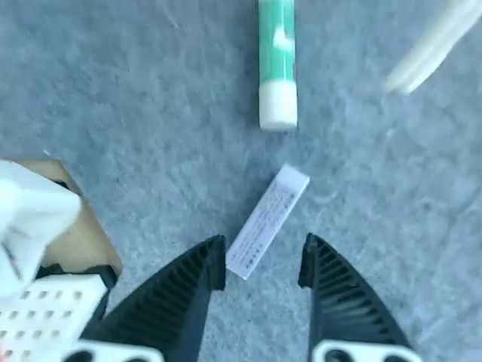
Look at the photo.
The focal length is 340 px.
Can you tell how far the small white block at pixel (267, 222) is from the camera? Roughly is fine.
roughly 17 cm
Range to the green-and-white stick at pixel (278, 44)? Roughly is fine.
roughly 18 cm
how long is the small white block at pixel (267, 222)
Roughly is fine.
roughly 6 cm
